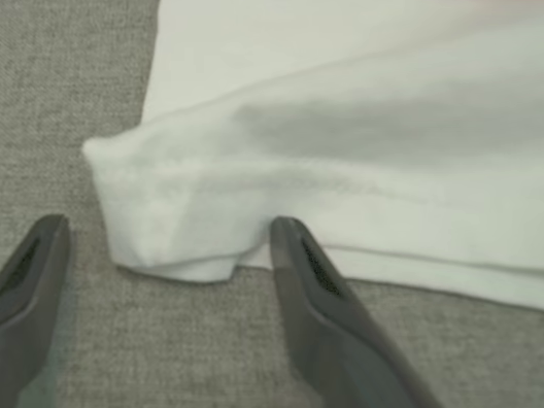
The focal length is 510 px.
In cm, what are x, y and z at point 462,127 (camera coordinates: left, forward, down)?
(-3.8, 11.3, -1.6)

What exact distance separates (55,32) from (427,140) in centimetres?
9.7

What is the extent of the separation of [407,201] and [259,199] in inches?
1.19

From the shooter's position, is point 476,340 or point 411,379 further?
point 476,340

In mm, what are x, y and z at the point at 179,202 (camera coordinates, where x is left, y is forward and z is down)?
(18, 97, 0)

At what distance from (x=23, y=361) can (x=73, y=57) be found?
83 mm

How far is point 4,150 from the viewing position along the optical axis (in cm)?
10.7

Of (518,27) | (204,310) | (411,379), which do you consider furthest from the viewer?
(518,27)

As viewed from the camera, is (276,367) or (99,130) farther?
(99,130)

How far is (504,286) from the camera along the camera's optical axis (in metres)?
0.105

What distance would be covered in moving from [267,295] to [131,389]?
3.1cm

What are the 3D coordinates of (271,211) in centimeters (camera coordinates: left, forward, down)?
(0.0, 10.5, 0.2)

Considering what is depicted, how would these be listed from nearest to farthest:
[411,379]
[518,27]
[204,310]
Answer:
[411,379], [204,310], [518,27]

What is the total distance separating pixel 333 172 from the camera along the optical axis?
110 mm

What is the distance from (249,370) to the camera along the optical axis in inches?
3.60

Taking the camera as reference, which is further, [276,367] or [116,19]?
[116,19]

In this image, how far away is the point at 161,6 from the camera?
0.428 ft

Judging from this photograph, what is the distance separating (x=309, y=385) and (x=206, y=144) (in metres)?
0.048

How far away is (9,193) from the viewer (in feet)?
0.334

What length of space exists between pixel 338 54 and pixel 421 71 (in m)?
0.025

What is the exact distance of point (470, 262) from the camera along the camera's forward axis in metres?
0.105

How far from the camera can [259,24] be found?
0.131m

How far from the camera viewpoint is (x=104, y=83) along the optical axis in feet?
0.395
